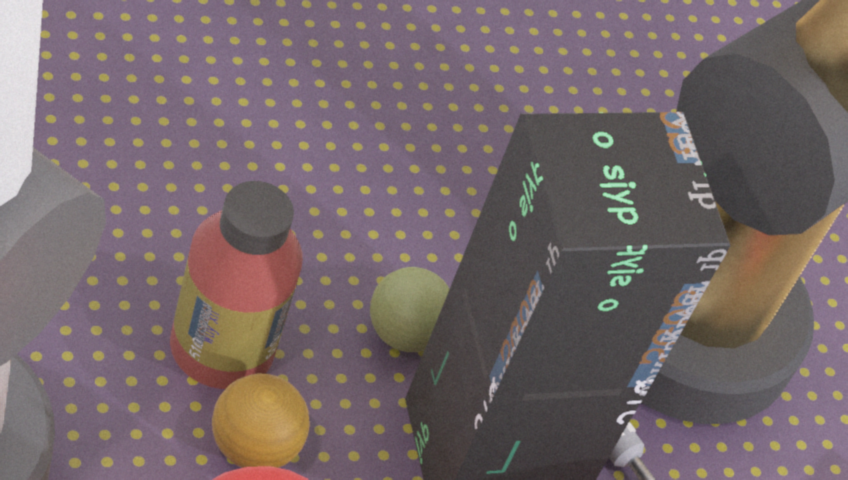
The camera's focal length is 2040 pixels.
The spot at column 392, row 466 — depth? 92.4 cm.
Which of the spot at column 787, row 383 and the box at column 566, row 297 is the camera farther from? The spot at column 787, row 383.
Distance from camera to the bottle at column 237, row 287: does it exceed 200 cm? No.
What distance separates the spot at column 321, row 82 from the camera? 105.5 cm.
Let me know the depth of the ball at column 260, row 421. 87.6 cm.
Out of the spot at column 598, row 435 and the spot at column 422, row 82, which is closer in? The spot at column 598, row 435.
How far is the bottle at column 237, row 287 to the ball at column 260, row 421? 5.9 cm.
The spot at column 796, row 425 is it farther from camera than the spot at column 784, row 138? Yes.
